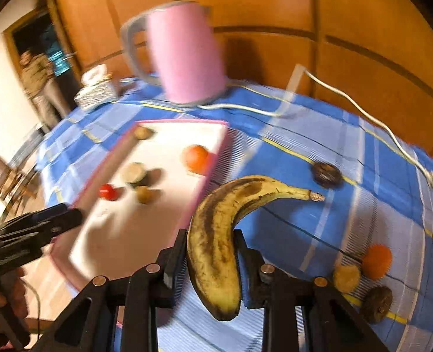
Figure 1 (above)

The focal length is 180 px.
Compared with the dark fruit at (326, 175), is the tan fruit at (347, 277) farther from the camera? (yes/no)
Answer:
No
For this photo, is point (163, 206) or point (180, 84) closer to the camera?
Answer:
Point (163, 206)
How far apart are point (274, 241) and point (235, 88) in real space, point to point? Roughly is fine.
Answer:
36cm
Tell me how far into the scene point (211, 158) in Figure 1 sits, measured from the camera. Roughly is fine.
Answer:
23cm
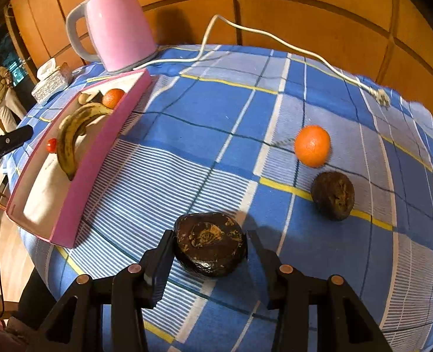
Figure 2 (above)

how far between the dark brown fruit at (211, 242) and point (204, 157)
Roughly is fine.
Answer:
10cm
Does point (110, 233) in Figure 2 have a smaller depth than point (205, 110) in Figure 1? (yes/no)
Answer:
Yes
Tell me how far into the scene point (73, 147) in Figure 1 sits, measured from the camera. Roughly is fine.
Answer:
40cm
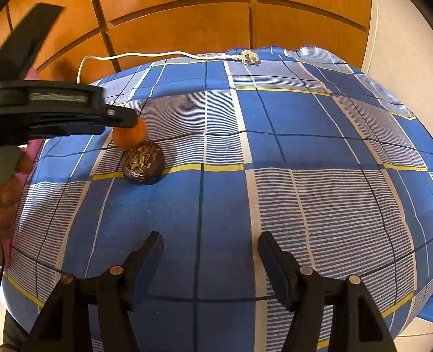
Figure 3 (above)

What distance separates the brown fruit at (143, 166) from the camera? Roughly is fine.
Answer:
15cm
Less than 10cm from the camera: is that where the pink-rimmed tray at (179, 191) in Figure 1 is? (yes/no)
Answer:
No
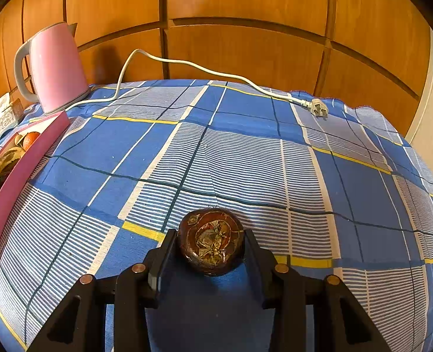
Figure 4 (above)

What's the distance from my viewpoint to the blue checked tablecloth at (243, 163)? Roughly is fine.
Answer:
18cm
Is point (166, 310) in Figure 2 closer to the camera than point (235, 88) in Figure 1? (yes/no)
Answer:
Yes
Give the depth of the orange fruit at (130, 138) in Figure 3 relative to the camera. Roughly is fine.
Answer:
17cm
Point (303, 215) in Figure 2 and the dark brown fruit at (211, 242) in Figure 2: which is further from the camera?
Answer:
Point (303, 215) in Figure 2
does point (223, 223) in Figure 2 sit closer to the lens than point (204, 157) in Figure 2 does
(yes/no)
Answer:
Yes
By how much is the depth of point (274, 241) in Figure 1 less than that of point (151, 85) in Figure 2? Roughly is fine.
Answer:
9cm
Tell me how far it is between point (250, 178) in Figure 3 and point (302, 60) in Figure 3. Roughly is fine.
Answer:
40cm
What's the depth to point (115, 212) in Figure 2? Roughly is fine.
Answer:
15cm
